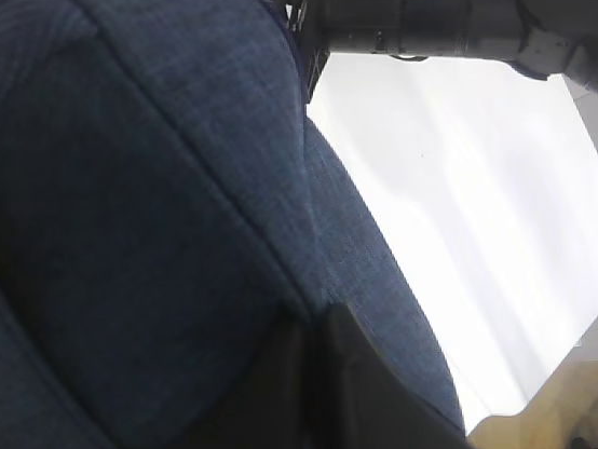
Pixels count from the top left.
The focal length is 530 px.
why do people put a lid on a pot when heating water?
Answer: A lid traps heat and steam, so the water boils faster.
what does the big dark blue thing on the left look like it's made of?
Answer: woven fabric
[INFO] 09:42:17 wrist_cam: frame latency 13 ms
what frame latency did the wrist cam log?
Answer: 13 ms
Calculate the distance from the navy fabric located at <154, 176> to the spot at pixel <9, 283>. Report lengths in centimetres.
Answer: 3.6
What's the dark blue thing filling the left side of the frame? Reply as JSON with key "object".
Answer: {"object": "navy fabric"}
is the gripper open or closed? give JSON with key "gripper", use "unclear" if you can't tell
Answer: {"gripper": "unclear"}
